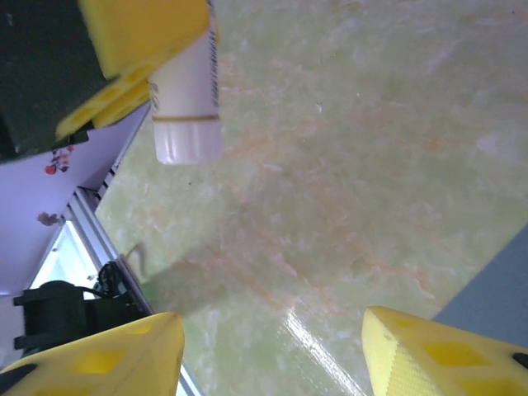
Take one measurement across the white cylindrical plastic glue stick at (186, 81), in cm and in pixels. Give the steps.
True size: about 2.4 cm
Opposite edges: (149, 84), (217, 80)
Size in pixels = sqrt((217 - 149)^2 + (84 - 80)^2) = 68 px
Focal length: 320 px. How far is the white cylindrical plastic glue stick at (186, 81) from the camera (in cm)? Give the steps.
Distance = focal length * true size / size in pixels = 320 * 2.4 / 68 = 11.3 cm
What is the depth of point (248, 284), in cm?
38.0
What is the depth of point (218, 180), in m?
0.44
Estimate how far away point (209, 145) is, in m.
0.12
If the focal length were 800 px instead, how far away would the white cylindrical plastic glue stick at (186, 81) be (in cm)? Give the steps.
Distance = focal length * true size / size in pixels = 800 * 2.4 / 68 = 28.2 cm
